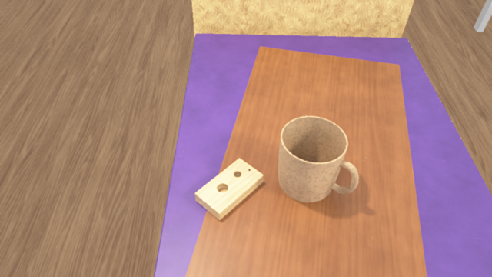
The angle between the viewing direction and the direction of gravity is 45 deg.
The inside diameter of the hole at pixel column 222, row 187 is 18 mm.
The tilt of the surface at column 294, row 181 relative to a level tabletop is 87 deg.
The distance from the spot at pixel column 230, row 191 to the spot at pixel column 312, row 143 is 157 mm.
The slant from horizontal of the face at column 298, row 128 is 89 deg.
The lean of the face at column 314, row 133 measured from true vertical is 1 deg.
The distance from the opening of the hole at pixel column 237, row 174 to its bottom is 15 mm.
